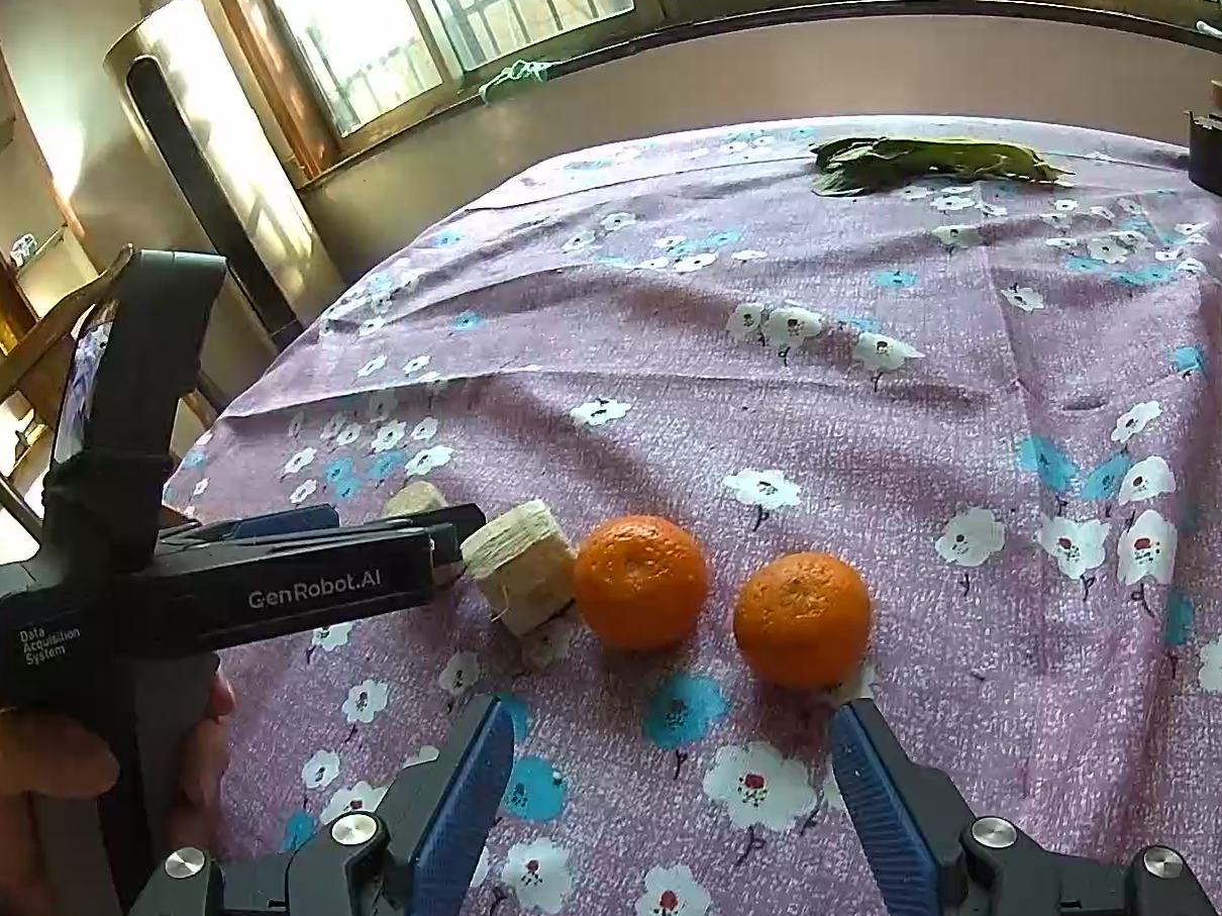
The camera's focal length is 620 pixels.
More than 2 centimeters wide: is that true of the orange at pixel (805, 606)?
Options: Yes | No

Yes

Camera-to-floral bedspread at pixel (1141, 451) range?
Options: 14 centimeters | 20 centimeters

14 centimeters

